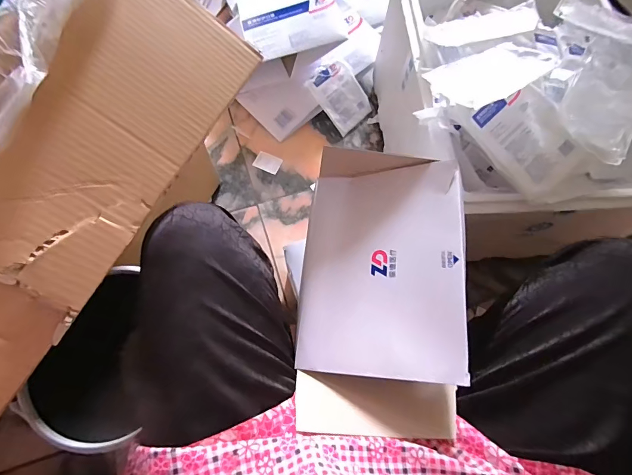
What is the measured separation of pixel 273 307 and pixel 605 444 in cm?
33.5

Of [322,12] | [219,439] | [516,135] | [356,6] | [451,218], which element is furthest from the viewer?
[356,6]

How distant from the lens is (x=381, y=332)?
1.293 ft

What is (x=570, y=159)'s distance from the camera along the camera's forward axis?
51.3 cm

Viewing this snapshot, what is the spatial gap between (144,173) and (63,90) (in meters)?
0.102

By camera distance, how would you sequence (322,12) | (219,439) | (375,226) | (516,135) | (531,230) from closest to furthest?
1. (219,439)
2. (375,226)
3. (516,135)
4. (531,230)
5. (322,12)

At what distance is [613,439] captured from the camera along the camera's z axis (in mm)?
309

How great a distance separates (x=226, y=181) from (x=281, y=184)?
14.0 cm

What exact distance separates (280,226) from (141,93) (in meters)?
0.512

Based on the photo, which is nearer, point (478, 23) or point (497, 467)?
point (497, 467)

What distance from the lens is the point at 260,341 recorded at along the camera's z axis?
378 millimetres

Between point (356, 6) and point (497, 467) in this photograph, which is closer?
point (497, 467)

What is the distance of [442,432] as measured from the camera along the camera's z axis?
358 mm

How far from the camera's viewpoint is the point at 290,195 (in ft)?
2.877

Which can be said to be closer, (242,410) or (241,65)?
(242,410)

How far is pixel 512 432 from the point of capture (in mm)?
347

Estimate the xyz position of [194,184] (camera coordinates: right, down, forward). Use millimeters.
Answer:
(-277, -120, 789)

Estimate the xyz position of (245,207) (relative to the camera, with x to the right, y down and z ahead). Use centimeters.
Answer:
(-17.5, -7.4, 87.0)

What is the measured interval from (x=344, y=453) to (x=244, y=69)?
43.8 cm

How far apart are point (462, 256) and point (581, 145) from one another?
0.307 meters

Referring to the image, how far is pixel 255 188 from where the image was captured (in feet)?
2.904

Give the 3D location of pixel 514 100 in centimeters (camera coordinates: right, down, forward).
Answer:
(29.5, -20.3, 51.6)

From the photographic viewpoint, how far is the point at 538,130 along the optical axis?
0.508 meters
